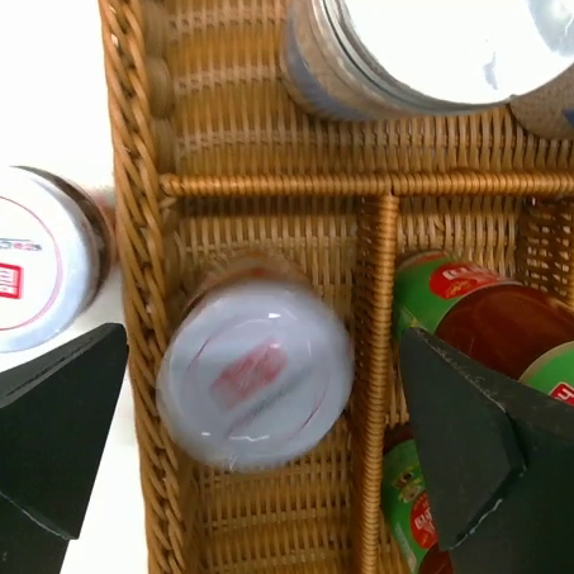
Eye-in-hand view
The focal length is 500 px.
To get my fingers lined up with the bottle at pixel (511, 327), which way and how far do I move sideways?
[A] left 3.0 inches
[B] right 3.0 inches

[B]

